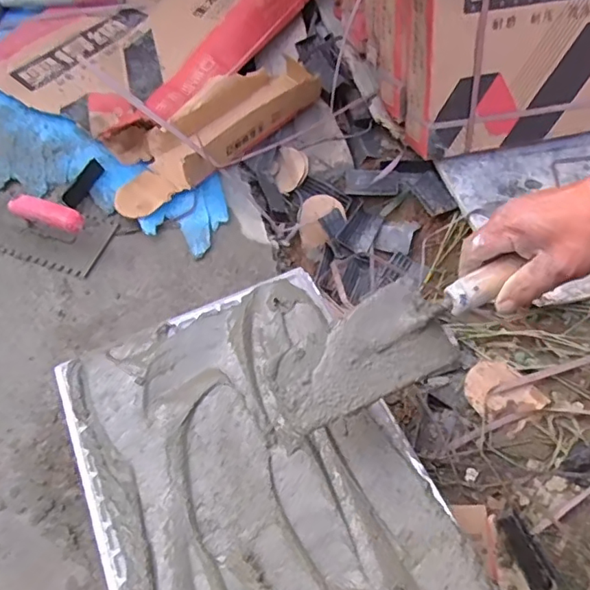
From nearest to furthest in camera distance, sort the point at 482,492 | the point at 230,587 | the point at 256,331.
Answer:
the point at 230,587 < the point at 256,331 < the point at 482,492

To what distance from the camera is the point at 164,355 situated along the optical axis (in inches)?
23.14

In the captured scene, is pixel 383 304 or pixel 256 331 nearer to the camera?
pixel 383 304

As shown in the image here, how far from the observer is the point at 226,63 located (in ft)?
3.21

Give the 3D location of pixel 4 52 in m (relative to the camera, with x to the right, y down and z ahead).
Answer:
(-0.550, -0.459, 1.037)

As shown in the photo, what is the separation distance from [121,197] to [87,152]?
0.14m

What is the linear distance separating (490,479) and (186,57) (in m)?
0.86

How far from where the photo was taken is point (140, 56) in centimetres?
102.9

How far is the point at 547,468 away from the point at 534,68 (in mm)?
557

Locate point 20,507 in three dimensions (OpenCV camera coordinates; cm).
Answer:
(-33.0, 25.6, 66.1)

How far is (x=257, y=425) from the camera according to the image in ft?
1.79

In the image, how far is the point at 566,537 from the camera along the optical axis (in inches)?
25.42

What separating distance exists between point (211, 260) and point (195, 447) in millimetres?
355

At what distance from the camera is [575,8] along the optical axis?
75.9cm

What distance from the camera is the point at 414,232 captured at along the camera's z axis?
0.87 m

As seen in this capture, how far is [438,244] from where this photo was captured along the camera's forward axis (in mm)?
857

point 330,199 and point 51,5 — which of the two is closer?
point 330,199

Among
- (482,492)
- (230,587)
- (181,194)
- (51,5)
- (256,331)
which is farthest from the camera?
(51,5)

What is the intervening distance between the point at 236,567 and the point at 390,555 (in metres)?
0.14

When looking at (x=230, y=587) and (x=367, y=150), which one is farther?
(x=367, y=150)

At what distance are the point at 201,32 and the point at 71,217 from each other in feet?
1.49

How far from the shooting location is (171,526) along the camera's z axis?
50.0 centimetres

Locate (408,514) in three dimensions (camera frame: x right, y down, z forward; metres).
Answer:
(0.103, 0.198, 0.495)
